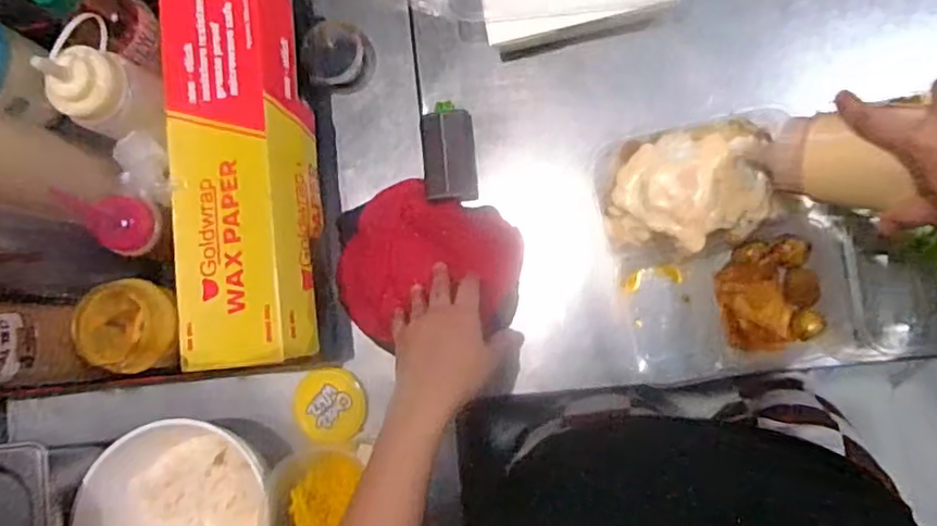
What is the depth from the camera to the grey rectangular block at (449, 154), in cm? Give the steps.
Edge pixels: (451, 107), (457, 200)
Real size across the view ≈ 8.9 cm
Apparent size = sqrt((457 - 451)^2 + (200 - 107)^2) = 93 px
Focal length ≈ 660 px
Depth = focal length * real size / apparent size = 660 * 8.9 / 93 = 63.2 cm
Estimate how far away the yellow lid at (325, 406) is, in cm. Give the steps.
Edge pixels: (330, 367), (330, 444)
Real size across the view ≈ 7.4 cm
Apparent size = 444 - 367 = 77 px
Depth = focal length * real size / apparent size = 660 * 7.4 / 77 = 63.4 cm
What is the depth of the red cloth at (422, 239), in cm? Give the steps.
Edge pixels: (337, 264), (522, 264)
Real size across the view ≈ 17.4 cm
Apparent size = 522 - 337 = 185 px
Depth = focal length * real size / apparent size = 660 * 17.4 / 185 = 62.1 cm
